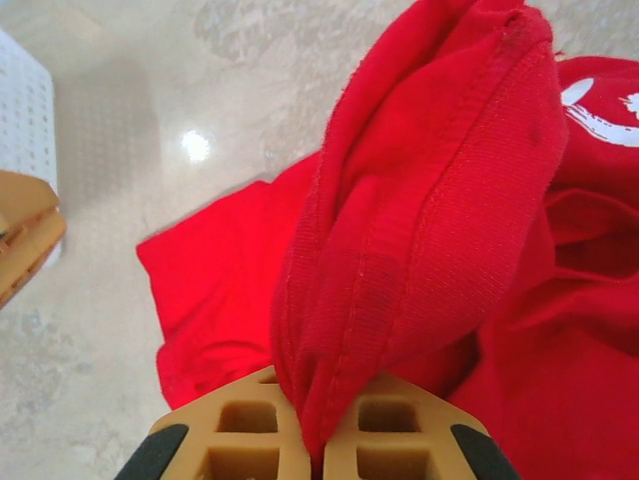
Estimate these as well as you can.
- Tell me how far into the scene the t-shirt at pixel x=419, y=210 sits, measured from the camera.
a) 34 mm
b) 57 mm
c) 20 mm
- b) 57 mm
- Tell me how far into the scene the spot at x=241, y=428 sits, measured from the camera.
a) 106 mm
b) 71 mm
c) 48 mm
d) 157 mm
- b) 71 mm
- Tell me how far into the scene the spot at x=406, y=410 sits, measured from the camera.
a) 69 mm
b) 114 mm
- a) 69 mm
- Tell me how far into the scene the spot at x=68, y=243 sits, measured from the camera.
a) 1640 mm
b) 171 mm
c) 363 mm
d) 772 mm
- c) 363 mm
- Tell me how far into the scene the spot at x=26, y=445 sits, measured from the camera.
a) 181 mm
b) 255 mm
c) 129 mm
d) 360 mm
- d) 360 mm
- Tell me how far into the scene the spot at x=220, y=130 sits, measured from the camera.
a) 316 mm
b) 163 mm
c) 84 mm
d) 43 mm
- a) 316 mm
